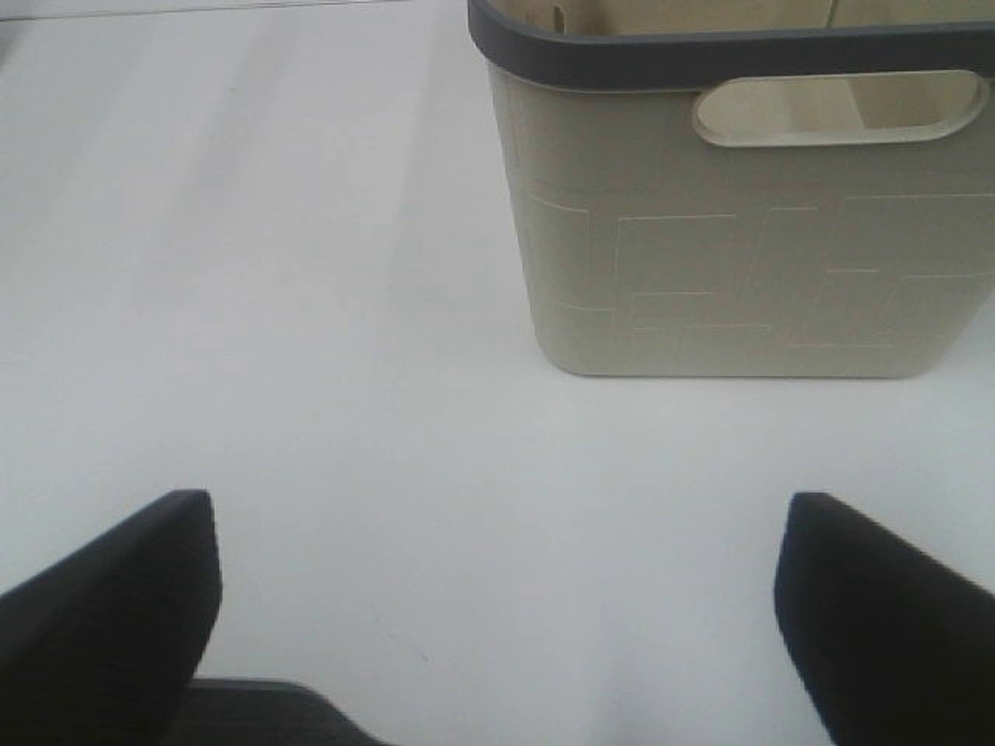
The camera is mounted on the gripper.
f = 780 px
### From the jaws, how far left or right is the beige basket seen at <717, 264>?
right: 0.079m

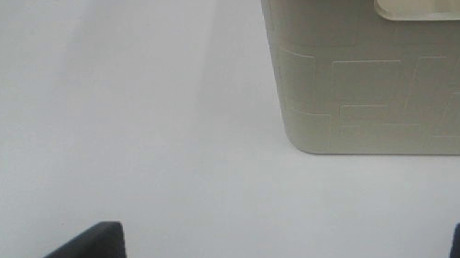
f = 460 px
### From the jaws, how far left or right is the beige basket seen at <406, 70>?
right: 0.070m

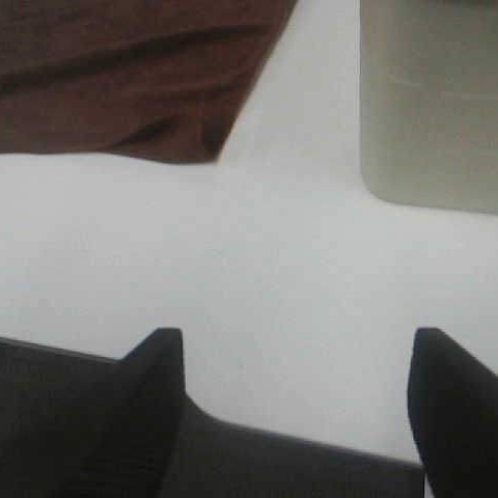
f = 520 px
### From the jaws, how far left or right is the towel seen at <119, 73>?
left: 0.153m

